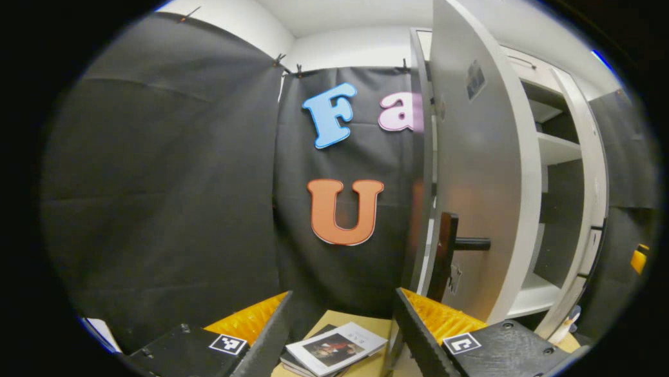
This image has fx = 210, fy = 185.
Give me the range from the camera to the spot at pixel x=385, y=155. I need it in cm. Round it. Number only. 84
From the camera's viewpoint, is the spot at pixel x=295, y=345 closer in than the spot at pixel x=460, y=317? no
What is the direct line distance between the spot at pixel x=460, y=317 and the spot at pixel x=295, y=345 in cm? Round it. Number only. 61
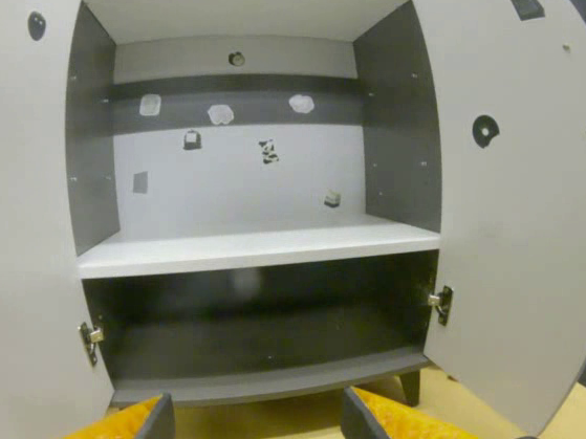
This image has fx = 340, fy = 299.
Give me the range from the camera to the spot at pixel x=515, y=264. I need it in cm. Round it. Number only. 28
From the camera's viewpoint, is the spot at pixel x=176, y=400 closer in than the spot at pixel x=524, y=235? no
What is the direct line distance between the spot at pixel x=515, y=264 and the spot at pixel x=172, y=207 in cm? Round it. Number only. 55
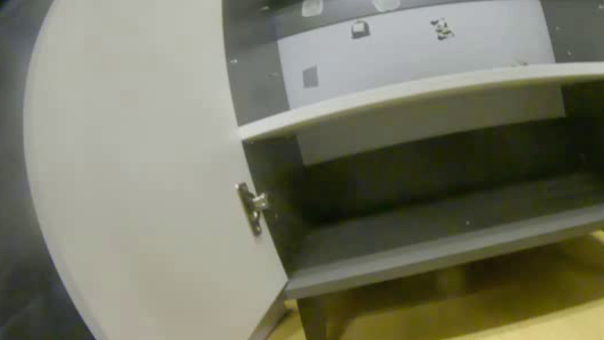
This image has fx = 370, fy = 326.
Give me the range from the camera to the spot at pixel x=153, y=239. I need it in cm. Round it. Number only. 23
From the camera's viewpoint, is the spot at pixel x=477, y=76 closer in than the spot at pixel x=483, y=57? yes
What is the direct line distance between the spot at pixel x=483, y=57 and the spot at pixel x=487, y=117 in cm? Round it. Number only. 14
